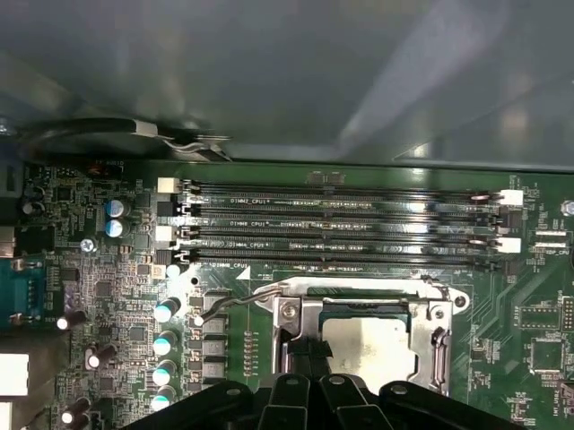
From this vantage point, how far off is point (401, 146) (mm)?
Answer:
134 mm
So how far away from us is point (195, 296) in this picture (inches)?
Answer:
6.6 in
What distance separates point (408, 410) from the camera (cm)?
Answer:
10.1 cm
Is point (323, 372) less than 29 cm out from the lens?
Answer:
Yes
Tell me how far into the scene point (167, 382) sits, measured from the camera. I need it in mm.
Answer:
169 mm
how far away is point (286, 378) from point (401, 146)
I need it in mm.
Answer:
93 mm
